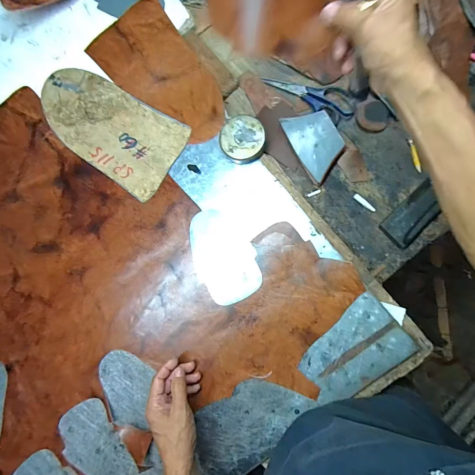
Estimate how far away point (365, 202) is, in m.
0.48
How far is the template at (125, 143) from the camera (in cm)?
51.2
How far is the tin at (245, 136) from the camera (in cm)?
48.1
